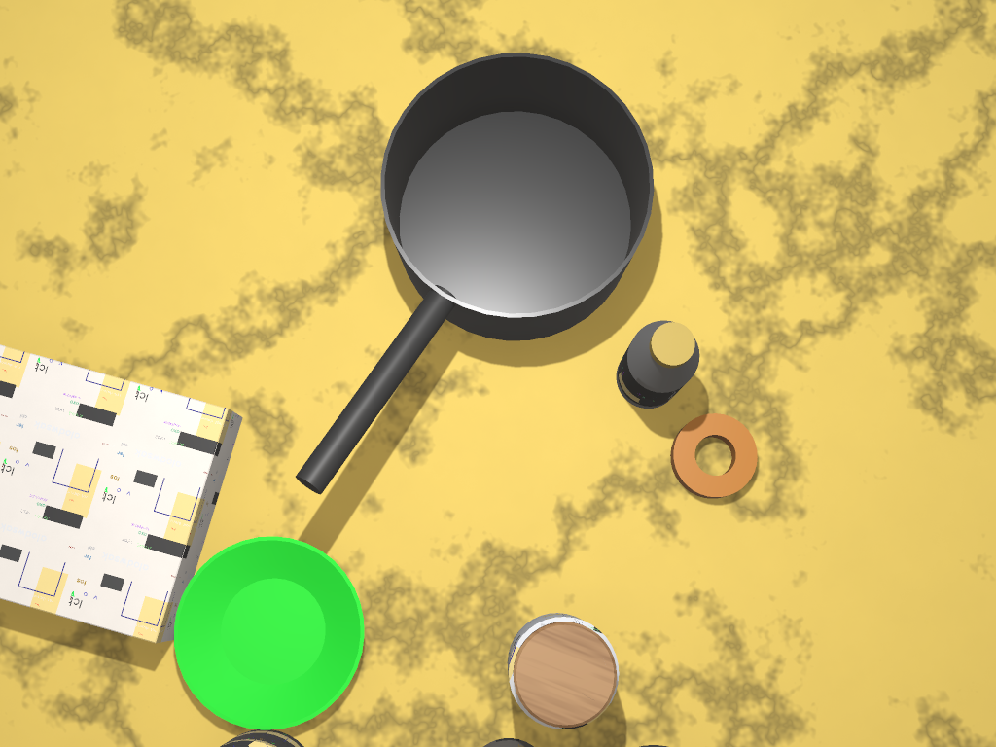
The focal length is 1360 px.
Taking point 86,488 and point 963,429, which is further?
point 963,429

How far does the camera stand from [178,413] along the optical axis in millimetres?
1024

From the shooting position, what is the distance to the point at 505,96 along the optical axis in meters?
1.085

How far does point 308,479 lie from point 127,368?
0.795 feet

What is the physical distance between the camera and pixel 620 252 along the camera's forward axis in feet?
3.609

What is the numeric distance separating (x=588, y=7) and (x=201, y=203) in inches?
14.16

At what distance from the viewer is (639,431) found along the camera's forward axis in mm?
1083

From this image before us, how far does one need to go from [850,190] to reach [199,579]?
1.986 ft

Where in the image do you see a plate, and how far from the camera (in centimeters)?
(268, 632), 105.5 centimeters

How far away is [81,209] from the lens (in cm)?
110.9

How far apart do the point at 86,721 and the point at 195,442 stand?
0.776 feet

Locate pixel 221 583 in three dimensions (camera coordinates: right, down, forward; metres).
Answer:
(-0.214, 0.162, 1.053)

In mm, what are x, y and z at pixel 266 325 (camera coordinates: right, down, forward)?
(-186, -39, 1095)

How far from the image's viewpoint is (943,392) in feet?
3.568

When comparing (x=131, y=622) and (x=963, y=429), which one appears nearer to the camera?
(x=131, y=622)

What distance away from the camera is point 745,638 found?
3.473 feet

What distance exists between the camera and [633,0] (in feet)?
3.727

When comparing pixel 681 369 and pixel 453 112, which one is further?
pixel 453 112
